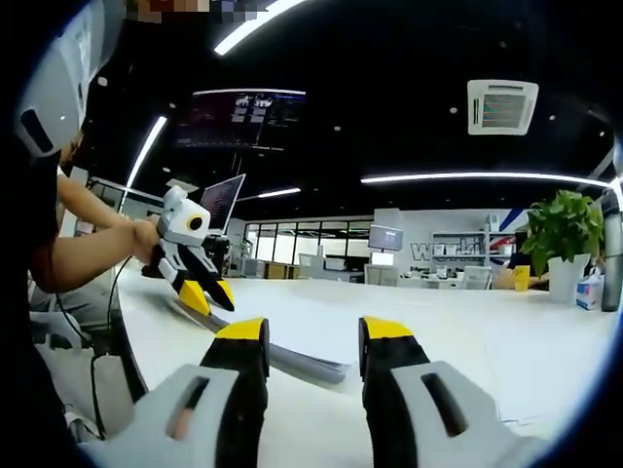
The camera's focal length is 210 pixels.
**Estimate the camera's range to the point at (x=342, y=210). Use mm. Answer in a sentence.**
Seen from the camera, the point at (x=342, y=210) lies at a depth of 5588 mm.

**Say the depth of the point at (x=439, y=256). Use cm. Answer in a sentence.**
The camera is separated from the point at (x=439, y=256) by 426.1 cm.

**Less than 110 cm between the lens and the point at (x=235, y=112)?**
yes

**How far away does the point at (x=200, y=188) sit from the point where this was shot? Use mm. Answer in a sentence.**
From the viewpoint of this photo, the point at (x=200, y=188) is 5080 mm away.

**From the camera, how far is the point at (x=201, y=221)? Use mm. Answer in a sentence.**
From the viewpoint of this photo, the point at (x=201, y=221) is 273 mm away.

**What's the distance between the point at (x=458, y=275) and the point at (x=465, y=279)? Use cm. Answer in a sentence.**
Going straight from the point at (x=458, y=275) to the point at (x=465, y=279) covers 265.7 cm.

